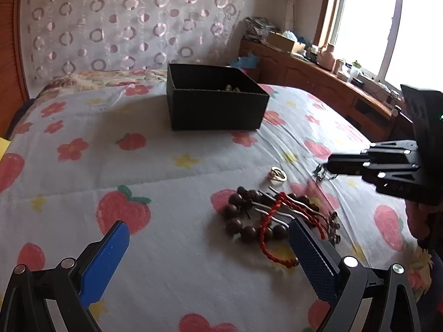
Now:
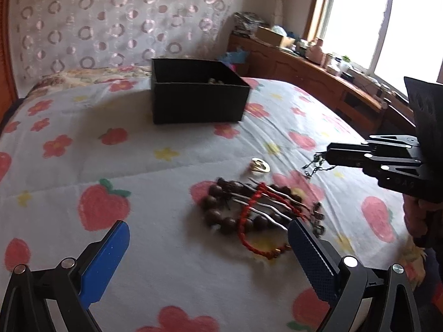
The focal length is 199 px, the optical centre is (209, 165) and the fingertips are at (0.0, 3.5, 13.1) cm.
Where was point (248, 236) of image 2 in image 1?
[268, 245]
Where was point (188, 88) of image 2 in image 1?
[208, 96]
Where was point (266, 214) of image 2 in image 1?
[285, 223]
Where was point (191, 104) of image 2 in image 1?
[210, 112]
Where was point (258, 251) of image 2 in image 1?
[278, 260]
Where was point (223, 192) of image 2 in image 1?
[243, 201]
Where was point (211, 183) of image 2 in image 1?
[231, 192]
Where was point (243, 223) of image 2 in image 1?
[263, 232]
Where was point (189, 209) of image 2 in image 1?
[210, 217]
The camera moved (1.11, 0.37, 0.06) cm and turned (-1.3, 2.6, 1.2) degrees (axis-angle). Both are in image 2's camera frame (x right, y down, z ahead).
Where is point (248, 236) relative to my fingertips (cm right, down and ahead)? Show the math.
Same point in image 1: (268, 245)
Lens distortion: too large to triangulate
Depth ≈ 15.3 cm
Right of the camera ≈ 3.2 cm
Down from the camera ≈ 5.8 cm
Offset = (right, down, depth) - fingertips = (3.2, 5.8, 15.3) - (0.0, 3.5, 13.1) = (3.2, 2.3, 2.2) cm
Would closing now pinch that exact spot? no
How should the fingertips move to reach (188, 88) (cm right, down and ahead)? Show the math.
Same point in image 1: (208, 96)
Lens distortion: small
Without the rotation = (208, 96) rotated by (1.3, -2.6, -1.2) degrees = (197, 91)
Shift in x = 197 - 188 = 9 px, too small to triangulate
Depth ≈ 22.1 cm
Right of the camera ≈ -2.4 cm
Down from the camera ≈ -9.1 cm
Offset = (right, down, depth) - fingertips = (-2.4, -9.1, 22.1) - (0.0, 3.5, 13.1) = (-2.4, -12.6, 9.0) cm
Would closing now pinch that exact spot? no
